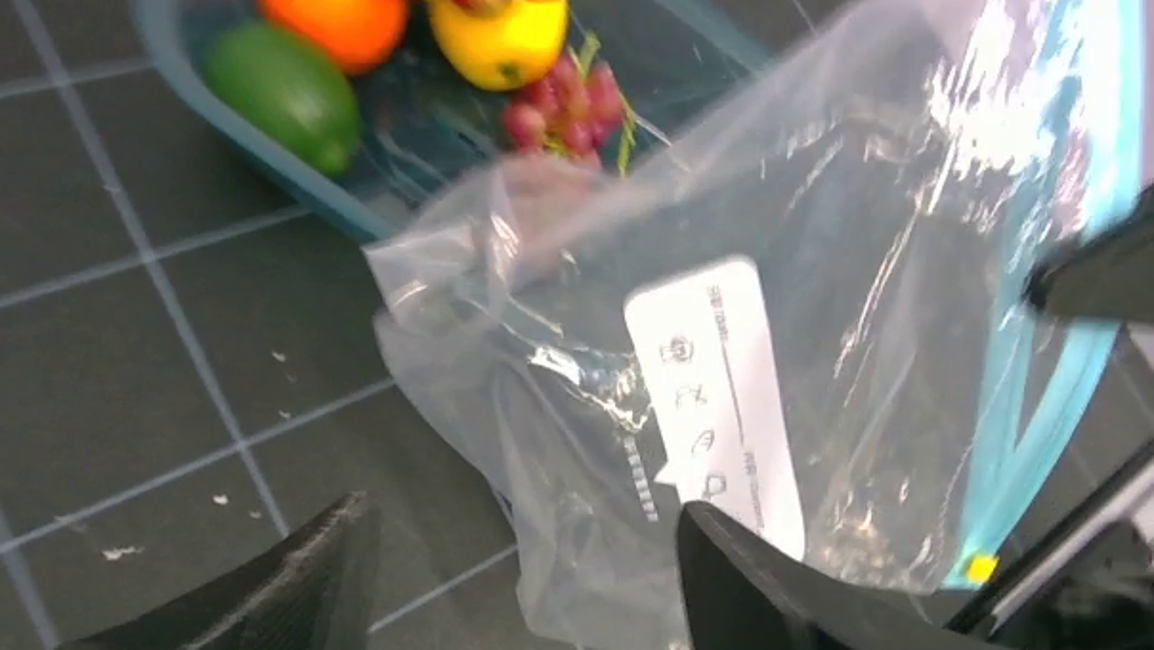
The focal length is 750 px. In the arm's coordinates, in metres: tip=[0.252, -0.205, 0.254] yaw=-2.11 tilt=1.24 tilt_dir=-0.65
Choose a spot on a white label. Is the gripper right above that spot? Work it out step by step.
White label: at (698, 324)
Going straight down, the gripper lands at: (374, 614)
Gap right in the picture ≈ 0.066 m
Gap up in the picture ≈ 0.070 m
Picture right, in the arm's axes = (cos(yaw), sin(yaw)) = (cos(-2.11), sin(-2.11)) = (-0.513, -0.858)
Picture up, in the arm's axes = (-sin(yaw), cos(yaw)) = (0.858, -0.513)
Move = gap right · picture right + gap up · picture up = 0.066 · (-0.513, -0.858) + 0.070 · (0.858, -0.513) = (0.026, -0.093) m
New position = tip + move = (0.252, -0.205) + (0.026, -0.093) = (0.278, -0.298) m
Distance to move = √(0.026² + (-0.093)²) = 0.097 m
Lined up (within 0.02 m)? 0.097 ≥ 0.02, so no
